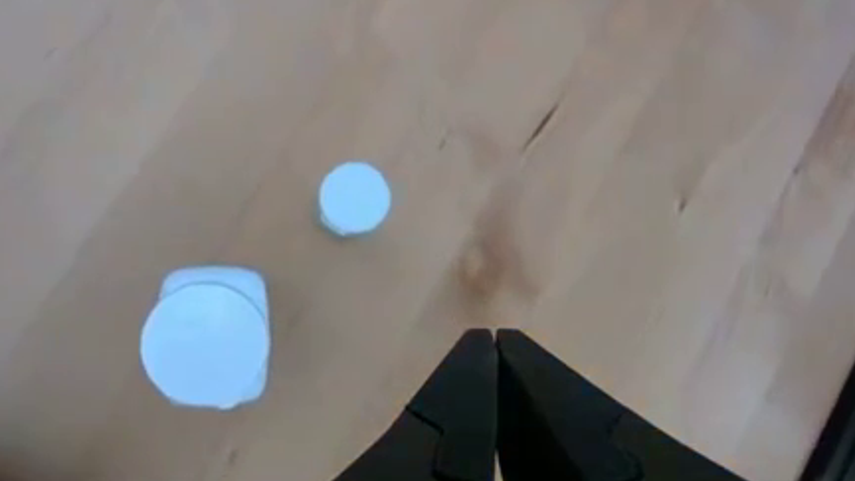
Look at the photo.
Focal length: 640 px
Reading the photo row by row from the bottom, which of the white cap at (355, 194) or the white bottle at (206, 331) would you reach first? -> The white bottle.
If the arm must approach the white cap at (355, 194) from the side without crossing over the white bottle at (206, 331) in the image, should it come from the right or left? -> Right.
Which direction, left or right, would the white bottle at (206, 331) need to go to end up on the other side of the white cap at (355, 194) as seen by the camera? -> Right.
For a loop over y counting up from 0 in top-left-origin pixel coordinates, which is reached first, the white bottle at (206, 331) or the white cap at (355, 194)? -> The white cap.
